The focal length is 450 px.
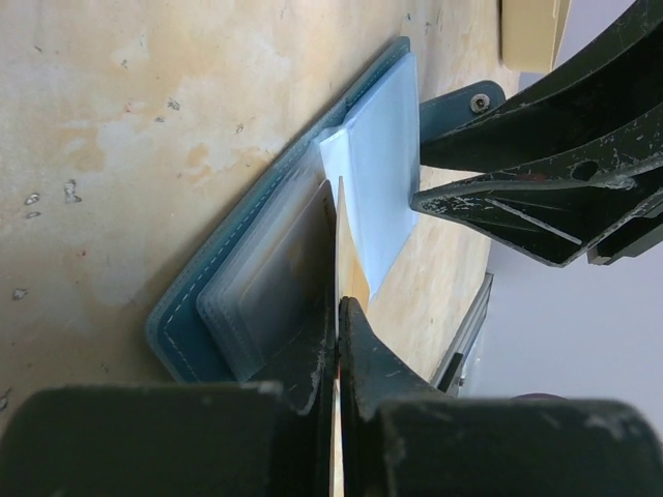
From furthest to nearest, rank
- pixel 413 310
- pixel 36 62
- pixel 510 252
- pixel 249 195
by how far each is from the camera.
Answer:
pixel 510 252 > pixel 413 310 > pixel 249 195 > pixel 36 62

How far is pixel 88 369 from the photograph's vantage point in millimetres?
90

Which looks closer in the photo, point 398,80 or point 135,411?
point 135,411

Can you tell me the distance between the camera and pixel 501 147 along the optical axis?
214mm

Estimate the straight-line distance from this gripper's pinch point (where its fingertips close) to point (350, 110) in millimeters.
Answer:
68

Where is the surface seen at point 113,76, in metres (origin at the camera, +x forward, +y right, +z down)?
(0.081, -0.040, -0.031)

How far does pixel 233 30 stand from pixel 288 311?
7.3 cm

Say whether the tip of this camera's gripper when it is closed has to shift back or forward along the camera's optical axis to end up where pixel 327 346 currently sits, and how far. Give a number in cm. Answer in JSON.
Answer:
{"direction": "back", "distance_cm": 4.9}

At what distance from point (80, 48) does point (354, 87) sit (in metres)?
0.10

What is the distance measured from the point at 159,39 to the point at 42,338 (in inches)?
2.38

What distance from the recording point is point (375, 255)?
19.9 cm

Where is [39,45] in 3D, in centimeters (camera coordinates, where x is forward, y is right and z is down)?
(7.0, -4.5, -3.2)

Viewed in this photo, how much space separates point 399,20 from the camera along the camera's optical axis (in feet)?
0.62

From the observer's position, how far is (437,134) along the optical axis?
225 millimetres

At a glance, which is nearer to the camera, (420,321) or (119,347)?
(119,347)

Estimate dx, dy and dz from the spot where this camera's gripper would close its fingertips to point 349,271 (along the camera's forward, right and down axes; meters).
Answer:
(0.016, 0.005, -0.011)

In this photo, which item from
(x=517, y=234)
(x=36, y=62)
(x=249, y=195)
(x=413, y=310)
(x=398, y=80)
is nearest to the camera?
(x=36, y=62)

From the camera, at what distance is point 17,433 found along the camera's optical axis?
3.2cm

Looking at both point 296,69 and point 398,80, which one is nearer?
point 296,69

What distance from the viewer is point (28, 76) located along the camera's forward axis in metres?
0.07

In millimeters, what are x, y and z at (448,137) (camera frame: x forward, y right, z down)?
(216, 57, -54)

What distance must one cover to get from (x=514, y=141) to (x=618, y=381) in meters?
0.63

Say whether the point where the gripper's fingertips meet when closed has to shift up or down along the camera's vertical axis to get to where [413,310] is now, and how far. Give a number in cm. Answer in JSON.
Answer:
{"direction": "down", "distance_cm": 2.4}

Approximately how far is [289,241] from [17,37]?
7.2cm

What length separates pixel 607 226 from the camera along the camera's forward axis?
7.28 inches

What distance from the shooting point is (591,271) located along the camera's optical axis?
0.64 metres

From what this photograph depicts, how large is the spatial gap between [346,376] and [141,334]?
0.159 ft
